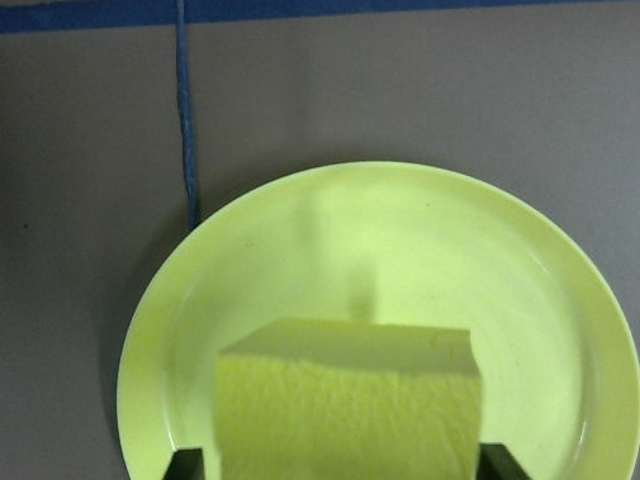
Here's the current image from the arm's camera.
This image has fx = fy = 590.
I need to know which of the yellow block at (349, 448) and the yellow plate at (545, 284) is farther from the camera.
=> the yellow plate
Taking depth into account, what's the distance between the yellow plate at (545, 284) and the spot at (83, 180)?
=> 176mm
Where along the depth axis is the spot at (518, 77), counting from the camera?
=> 210mm
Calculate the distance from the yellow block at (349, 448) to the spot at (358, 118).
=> 118mm
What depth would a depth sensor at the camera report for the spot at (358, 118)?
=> 214mm
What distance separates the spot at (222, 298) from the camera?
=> 218mm
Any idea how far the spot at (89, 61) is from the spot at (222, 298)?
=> 100mm
